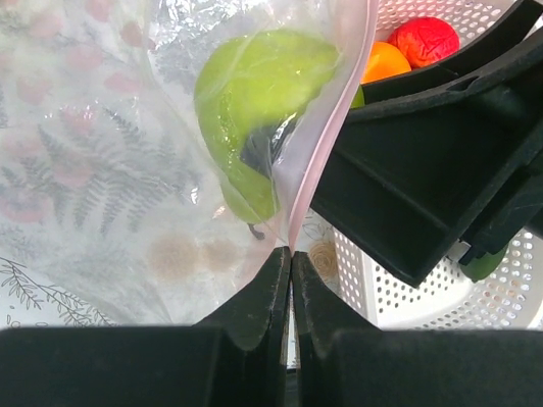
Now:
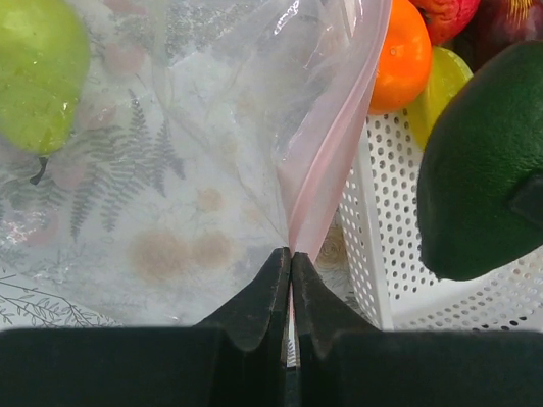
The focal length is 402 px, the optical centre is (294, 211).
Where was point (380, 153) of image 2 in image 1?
hidden
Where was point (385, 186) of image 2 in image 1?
hidden
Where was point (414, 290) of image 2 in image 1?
[396, 305]
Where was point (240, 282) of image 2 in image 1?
[243, 283]
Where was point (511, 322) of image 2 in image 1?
hidden
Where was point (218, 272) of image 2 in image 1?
[224, 276]
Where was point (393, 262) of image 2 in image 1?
[378, 278]
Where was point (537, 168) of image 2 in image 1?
moved
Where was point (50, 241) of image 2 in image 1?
[82, 237]
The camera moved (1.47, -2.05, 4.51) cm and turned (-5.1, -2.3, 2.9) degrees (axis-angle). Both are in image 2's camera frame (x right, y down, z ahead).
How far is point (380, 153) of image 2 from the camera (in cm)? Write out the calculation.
Same point in image 1: hidden, so can't triangulate
Estimated depth ≈ 36.0 cm
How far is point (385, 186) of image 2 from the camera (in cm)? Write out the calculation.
Same point in image 1: hidden, so can't triangulate
Estimated depth ≈ 36.4 cm
